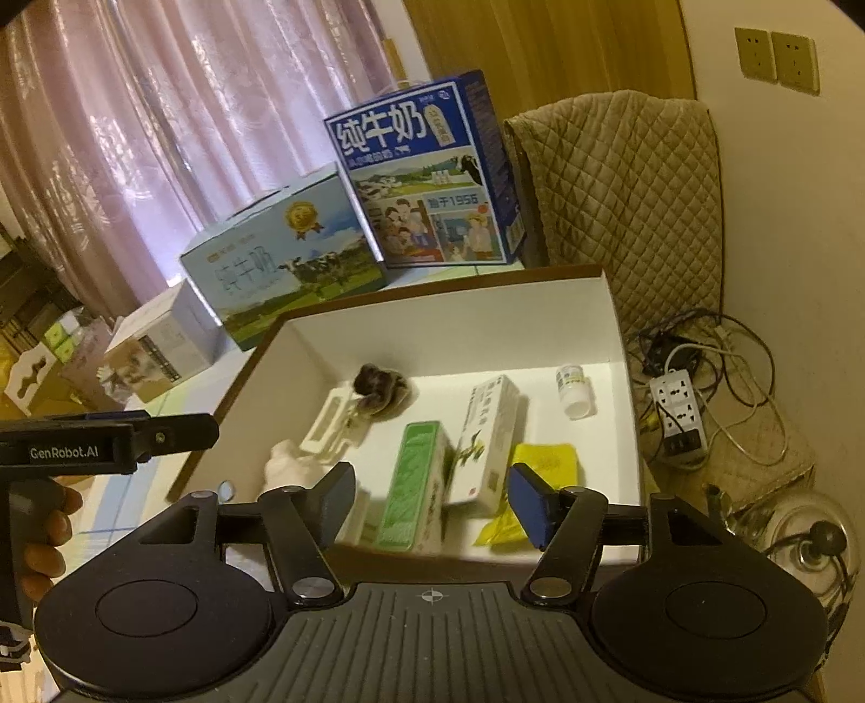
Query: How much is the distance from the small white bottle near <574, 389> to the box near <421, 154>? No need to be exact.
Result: 37 cm
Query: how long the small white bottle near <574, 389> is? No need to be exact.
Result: 5 cm
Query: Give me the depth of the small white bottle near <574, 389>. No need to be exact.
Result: 34 cm
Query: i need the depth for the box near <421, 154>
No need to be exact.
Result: 49 cm
